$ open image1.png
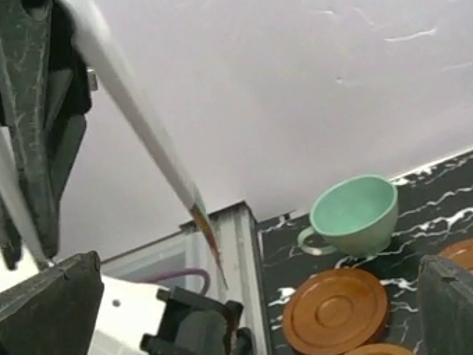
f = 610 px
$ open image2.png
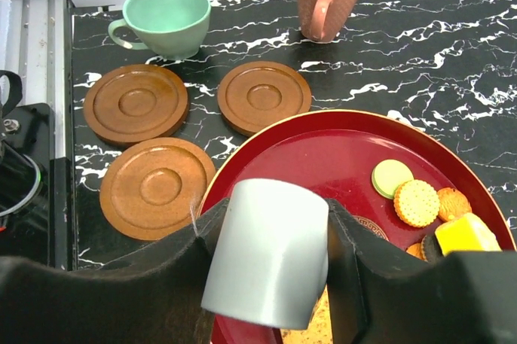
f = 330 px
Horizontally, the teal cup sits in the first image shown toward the right.
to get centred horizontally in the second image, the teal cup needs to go right.
